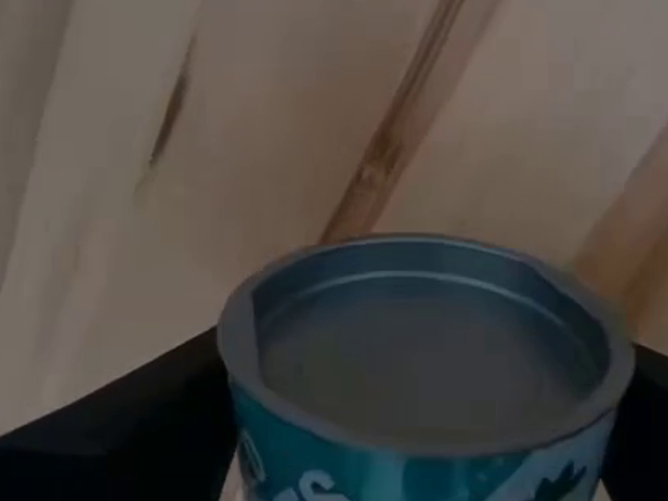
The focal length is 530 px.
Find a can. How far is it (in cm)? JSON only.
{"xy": [428, 363], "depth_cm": 9.7}
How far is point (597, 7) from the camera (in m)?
0.103
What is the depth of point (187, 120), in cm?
10.7
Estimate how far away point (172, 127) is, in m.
0.108
